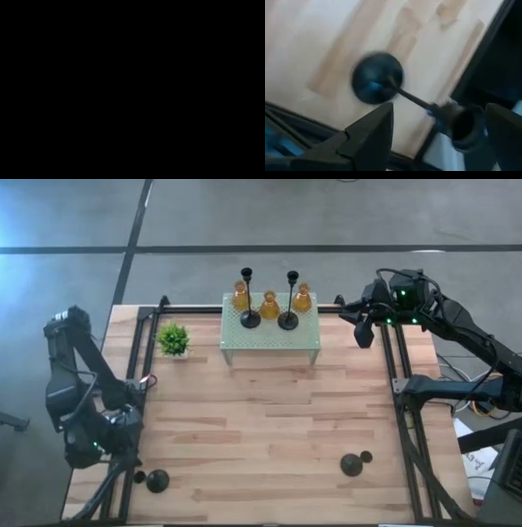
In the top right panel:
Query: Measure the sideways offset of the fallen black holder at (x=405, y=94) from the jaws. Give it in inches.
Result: left 1.2 inches
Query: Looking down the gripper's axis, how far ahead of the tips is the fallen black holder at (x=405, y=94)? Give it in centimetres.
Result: 17.5 centimetres
